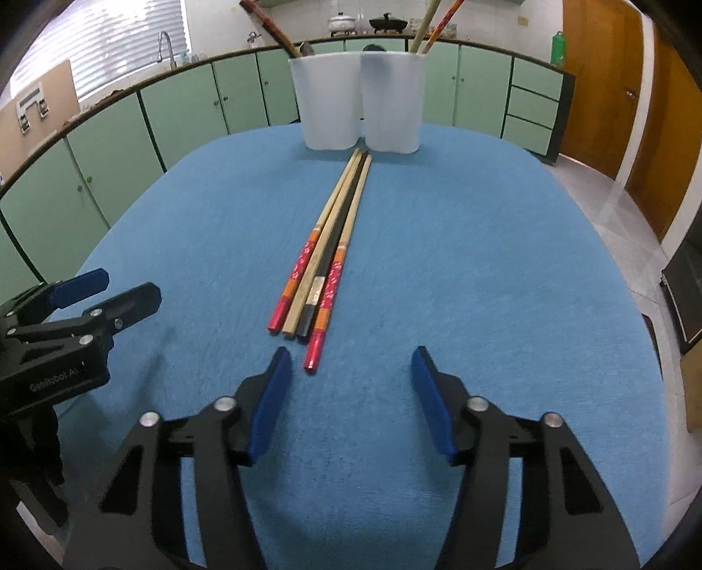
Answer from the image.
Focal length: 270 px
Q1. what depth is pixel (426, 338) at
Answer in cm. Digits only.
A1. 13.4

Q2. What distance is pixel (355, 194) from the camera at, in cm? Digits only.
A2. 21.7

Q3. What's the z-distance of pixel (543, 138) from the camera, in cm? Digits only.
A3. 132.7

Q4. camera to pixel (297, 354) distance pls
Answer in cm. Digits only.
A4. 13.3

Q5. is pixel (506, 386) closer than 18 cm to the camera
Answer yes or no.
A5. yes

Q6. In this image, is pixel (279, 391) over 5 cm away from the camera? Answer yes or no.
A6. yes

